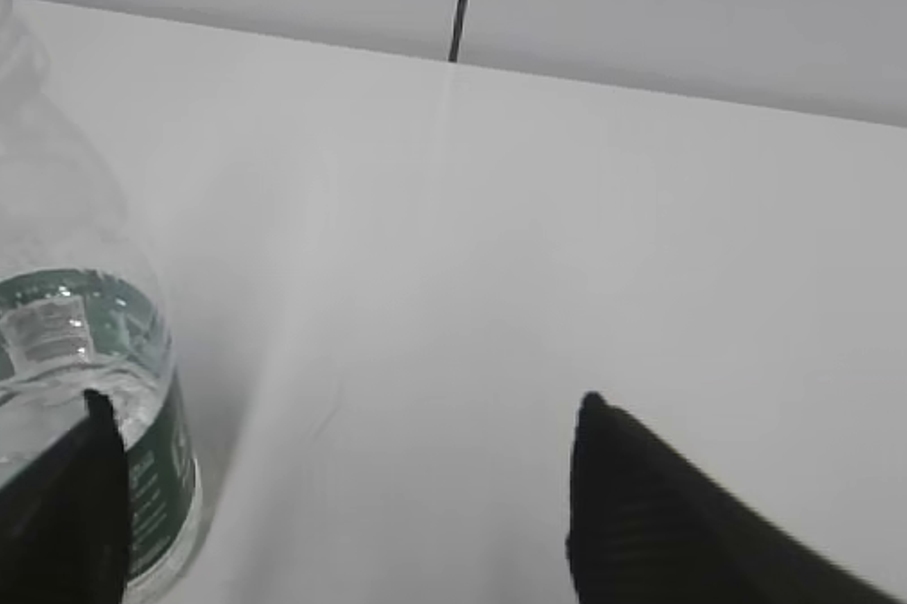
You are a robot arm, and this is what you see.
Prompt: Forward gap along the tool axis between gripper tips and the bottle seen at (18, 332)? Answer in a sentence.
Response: For the fingertips to be even with the bottle seen at (18, 332), the arm must advance 6.4 centimeters.

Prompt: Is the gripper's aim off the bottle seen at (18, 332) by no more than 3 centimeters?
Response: No

